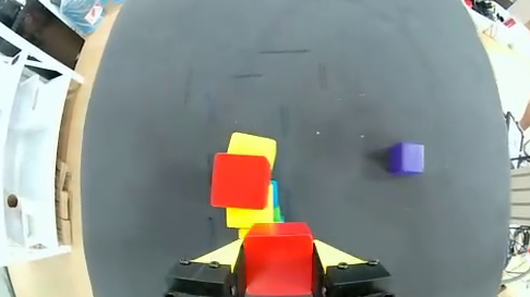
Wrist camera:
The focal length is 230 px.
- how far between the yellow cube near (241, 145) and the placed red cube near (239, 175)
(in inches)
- 1.5 in
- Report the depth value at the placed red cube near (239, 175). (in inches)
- 4.9 in
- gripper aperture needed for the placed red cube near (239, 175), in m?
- 0.032 m
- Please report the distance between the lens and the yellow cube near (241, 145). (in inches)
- 6.3 in
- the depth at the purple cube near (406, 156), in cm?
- 21.1 cm
